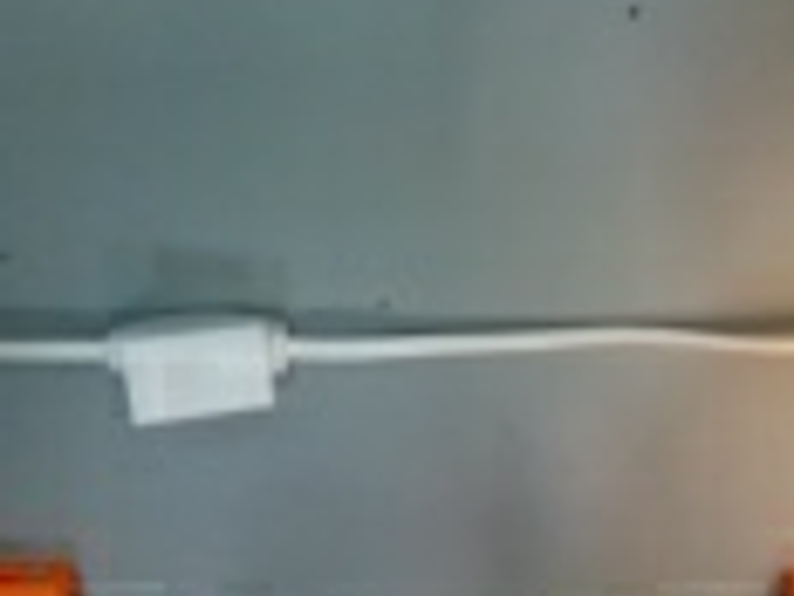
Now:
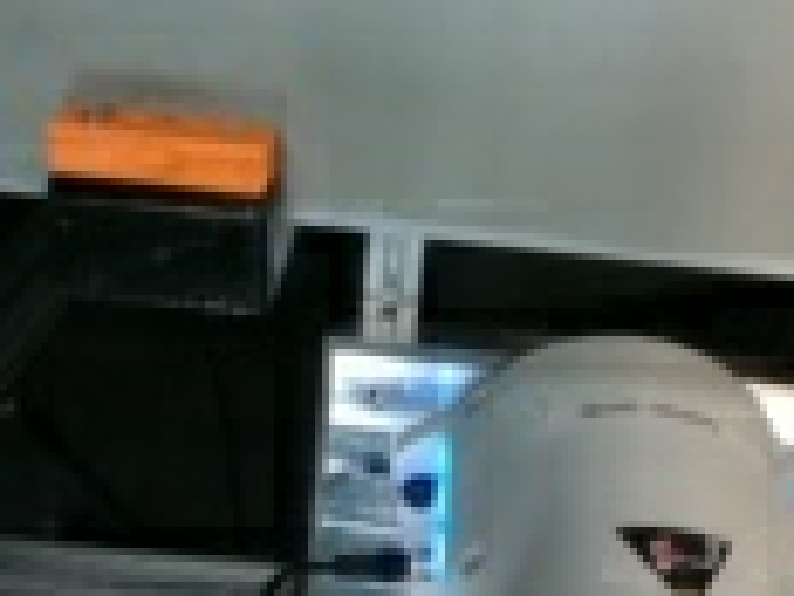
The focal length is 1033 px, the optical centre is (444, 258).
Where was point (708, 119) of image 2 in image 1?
[380, 528]
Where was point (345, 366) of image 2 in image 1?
out of view
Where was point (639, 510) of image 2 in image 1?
out of view
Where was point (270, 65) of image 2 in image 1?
[58, 525]
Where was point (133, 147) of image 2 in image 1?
out of view
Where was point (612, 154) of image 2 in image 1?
[318, 556]
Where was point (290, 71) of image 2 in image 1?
[74, 528]
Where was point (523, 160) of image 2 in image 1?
[255, 566]
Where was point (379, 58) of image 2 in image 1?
[137, 512]
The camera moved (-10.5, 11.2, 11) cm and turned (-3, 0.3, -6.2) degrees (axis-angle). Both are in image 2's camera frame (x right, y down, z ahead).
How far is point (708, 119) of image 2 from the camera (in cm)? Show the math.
In image 1: (380, 528)
Lens distortion: small
With the camera's turn undone = (380, 528) rotated by (3, -0.3, 6.2) degrees = (350, 463)
Parallax in x = 350 − 708 = -358 px
Pixels from centre = 350 − 444 = -94 px
Depth = (focal length × move right − pixels from centre × move ahead) / parallax = (1033 × (-10.5) − (-94) × 11) / (-358) = (-10846.5 − (-1034)) / (-358) = -9812.5 / (-358) = 27.4 cm
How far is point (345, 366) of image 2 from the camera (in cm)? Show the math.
In image 1: out of view, so can't triangulate
Estimated depth ≈ 43.8 cm
